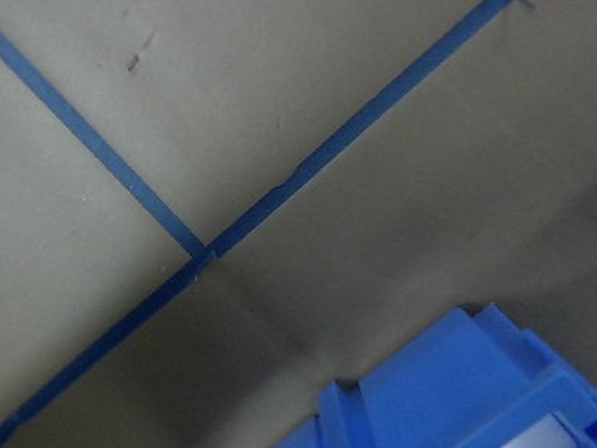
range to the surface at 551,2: 34.4 cm.
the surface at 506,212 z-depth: 36.4 cm.
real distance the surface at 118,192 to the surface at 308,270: 11.0 cm.
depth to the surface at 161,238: 36.5 cm.
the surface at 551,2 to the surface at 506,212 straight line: 10.3 cm.
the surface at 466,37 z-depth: 34.6 cm.
